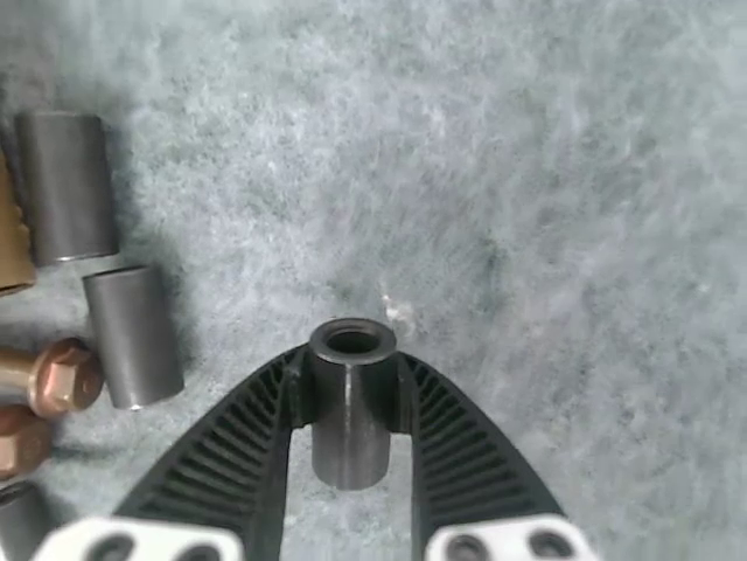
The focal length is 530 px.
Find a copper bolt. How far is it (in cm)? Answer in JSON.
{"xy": [61, 380], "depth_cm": 13.4}
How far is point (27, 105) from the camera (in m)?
0.14
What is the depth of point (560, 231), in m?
0.13
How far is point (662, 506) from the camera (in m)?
0.14
